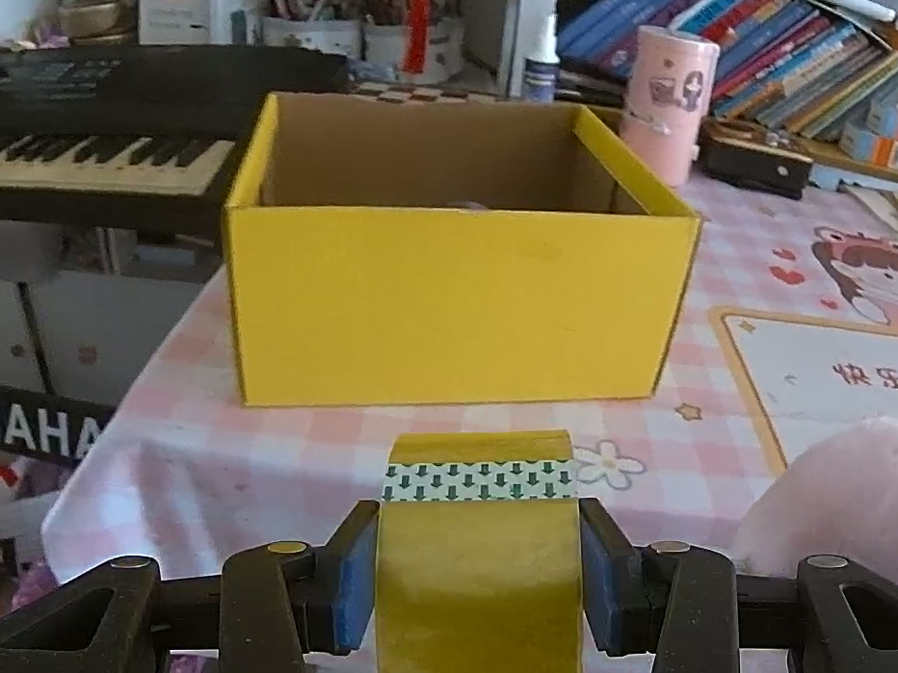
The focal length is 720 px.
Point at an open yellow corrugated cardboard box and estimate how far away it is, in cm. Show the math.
Location: (461, 295)
Edge pixels: (225, 250), (696, 250)
Size in pixels = 696 − 225 = 471 px
Physical size ≈ 23.8 cm
Distance from the camera = focal length × physical size / size in pixels = 720 × 23.8 / 471 = 36.4 cm
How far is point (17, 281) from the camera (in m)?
1.04
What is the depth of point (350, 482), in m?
0.34
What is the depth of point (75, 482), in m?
0.35
